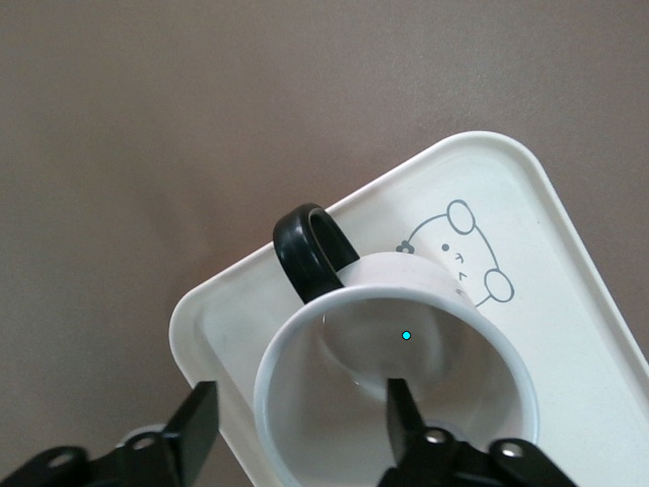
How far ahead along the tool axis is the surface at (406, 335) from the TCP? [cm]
4.8
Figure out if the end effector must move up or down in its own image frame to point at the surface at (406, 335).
up
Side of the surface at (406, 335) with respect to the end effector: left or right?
right
